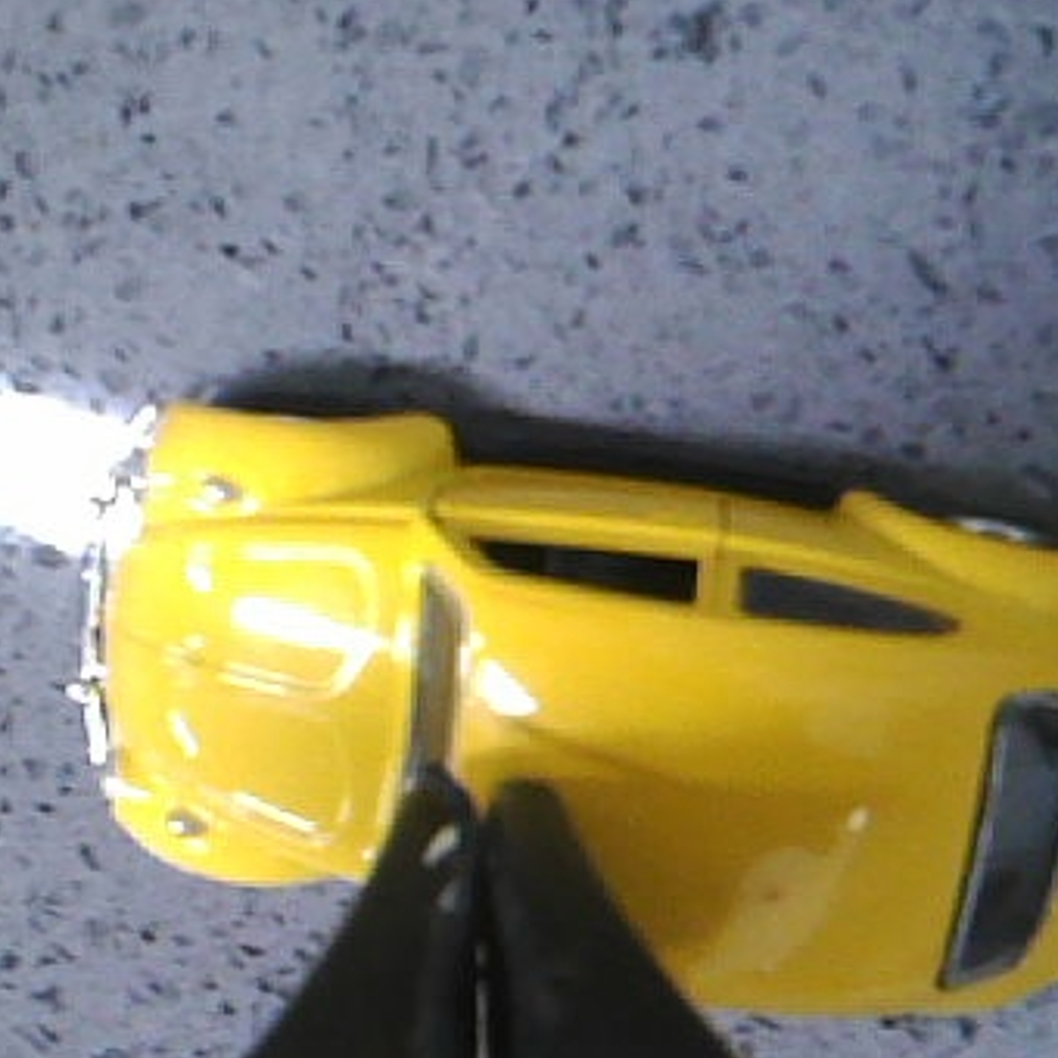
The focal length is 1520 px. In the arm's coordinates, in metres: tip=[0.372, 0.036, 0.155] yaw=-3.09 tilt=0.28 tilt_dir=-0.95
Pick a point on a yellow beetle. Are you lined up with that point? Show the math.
Yellow beetle: at (667, 745)
Where the gripper would land: (561, 724)
Error right in the picture ≈ 0.013 m
Error up in the picture ≈ 0.010 m
Picture right, in the arm's axes = (cos(yaw), sin(yaw)) = (cos(-3.09), sin(-3.09)) = (-0.999, -0.052)
Picture up, in the arm's axes = (-sin(yaw), cos(yaw)) = (0.052, -0.999)
Move = error right * picture right + error up * picture up = 0.013 * (-0.999, -0.052) + 0.010 * (0.052, -0.999) = (-0.012, -0.011) m
Target = tip + move = (0.372, 0.036) + (-0.012, -0.011) = (0.360, 0.025) m
Distance to move = sqrt((-0.012)^2 + (-0.011)^2) = 0.016 m
Lined up (within 0.02 m)? 0.016 < 0.02, so yes
